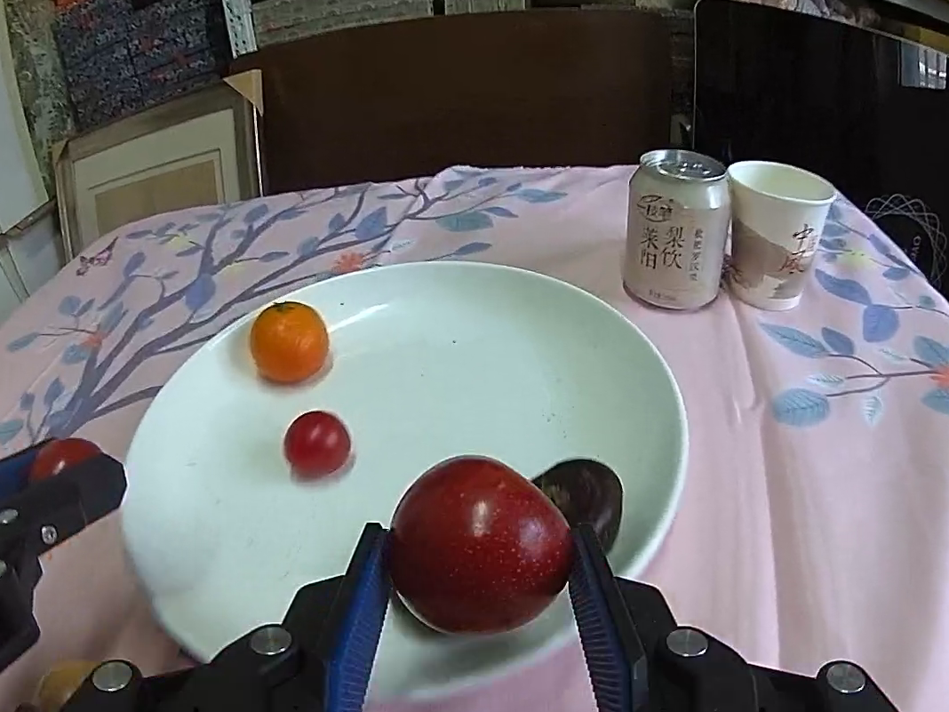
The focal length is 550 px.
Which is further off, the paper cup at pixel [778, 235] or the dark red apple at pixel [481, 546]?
The paper cup.
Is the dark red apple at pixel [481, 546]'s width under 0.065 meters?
Yes.
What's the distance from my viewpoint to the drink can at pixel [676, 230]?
Around 0.294 meters.
